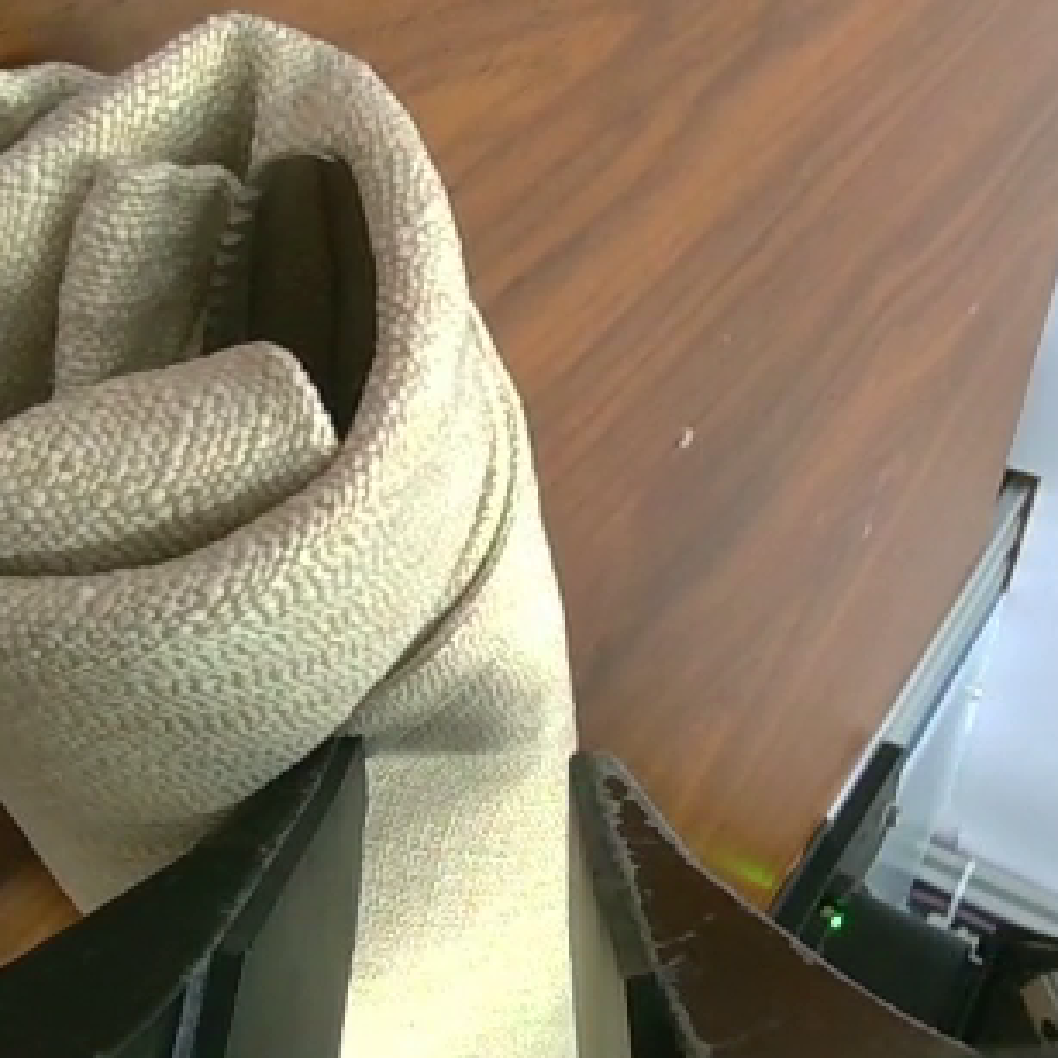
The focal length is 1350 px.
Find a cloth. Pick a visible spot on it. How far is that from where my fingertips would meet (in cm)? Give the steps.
Where the fingertips would meet: pixel (458, 771), depth ≈ 14.8 cm
Cloth: pixel (146, 563), depth ≈ 9.9 cm
Forward = object depth - fingertip depth = 9.9 - 14.8 = -4.9 cm
Right of the fingertips ≈ -2.0 cm
Down from the fingertips ≈ -2.3 cm
Straight-line distance = √(forward² + right² + down²) = √((-4.9)² + (-2.0)² + (-2.3)²) = 5.8 cm
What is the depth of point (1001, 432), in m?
0.600
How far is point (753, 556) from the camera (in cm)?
33.1
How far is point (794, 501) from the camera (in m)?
0.345
